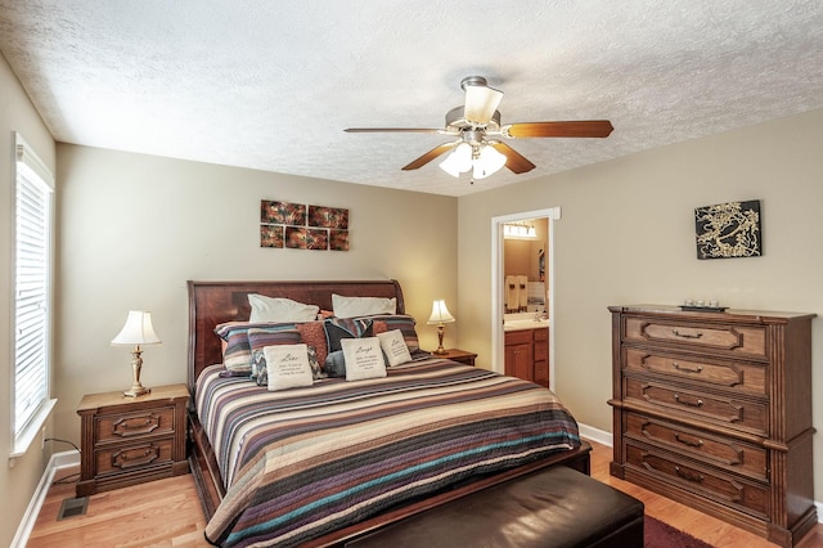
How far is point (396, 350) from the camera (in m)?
3.478
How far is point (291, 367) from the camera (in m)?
2.822
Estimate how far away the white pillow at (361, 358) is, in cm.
309.4
